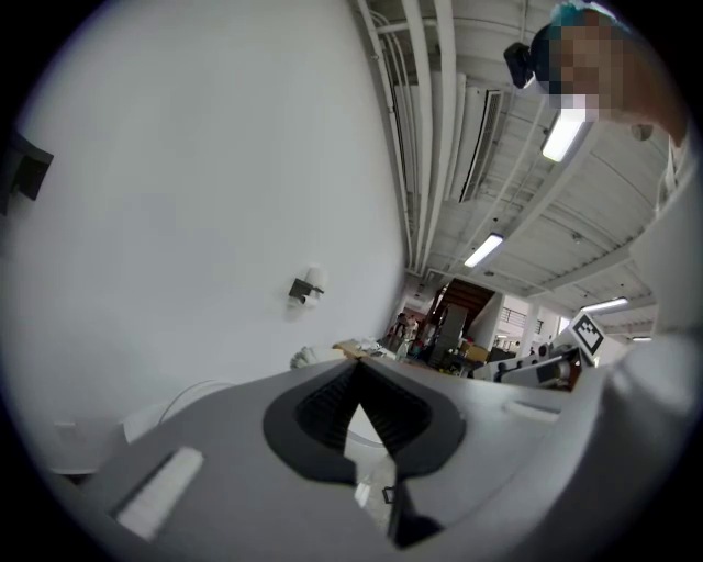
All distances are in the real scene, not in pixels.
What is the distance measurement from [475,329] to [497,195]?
391.1 cm

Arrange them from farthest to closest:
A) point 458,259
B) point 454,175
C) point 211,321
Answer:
point 458,259 > point 454,175 > point 211,321

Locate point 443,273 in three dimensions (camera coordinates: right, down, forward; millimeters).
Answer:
(2265, -184, 3908)

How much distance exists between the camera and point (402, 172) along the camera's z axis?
1441 mm

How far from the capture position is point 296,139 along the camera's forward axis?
0.51 metres

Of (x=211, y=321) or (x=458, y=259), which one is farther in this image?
(x=458, y=259)

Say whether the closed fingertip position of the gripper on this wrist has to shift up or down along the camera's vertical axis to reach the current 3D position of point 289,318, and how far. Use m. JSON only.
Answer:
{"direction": "down", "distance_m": 0.156}

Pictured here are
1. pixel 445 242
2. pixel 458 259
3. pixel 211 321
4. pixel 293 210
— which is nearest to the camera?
pixel 211 321

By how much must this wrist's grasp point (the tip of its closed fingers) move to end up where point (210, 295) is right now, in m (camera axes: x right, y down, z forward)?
(-0.486, -0.004, 0.339)

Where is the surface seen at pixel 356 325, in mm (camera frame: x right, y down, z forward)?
(30, 559, 2033)

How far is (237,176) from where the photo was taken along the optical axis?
400mm

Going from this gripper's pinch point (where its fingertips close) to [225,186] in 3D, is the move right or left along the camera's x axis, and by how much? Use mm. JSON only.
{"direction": "left", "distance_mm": 391}

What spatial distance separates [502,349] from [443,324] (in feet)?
5.76

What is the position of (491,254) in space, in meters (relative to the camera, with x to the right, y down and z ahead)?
(2.483, -0.489, 2.469)

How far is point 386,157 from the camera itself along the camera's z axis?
1253mm

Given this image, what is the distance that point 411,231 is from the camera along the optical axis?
2.69 m

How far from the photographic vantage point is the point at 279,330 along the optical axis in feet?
2.70

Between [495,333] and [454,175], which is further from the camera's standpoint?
[495,333]

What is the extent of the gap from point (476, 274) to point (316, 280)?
4.15m

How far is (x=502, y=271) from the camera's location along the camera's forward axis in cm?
283.2

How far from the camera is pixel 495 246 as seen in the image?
6.235 feet

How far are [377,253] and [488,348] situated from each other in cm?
386.3

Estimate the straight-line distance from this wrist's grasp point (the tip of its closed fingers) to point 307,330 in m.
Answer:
1.05

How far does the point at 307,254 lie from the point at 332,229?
0.24 m

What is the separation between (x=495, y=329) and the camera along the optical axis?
3.29 meters

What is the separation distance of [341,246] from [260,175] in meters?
0.70

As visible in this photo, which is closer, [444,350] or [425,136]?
[425,136]
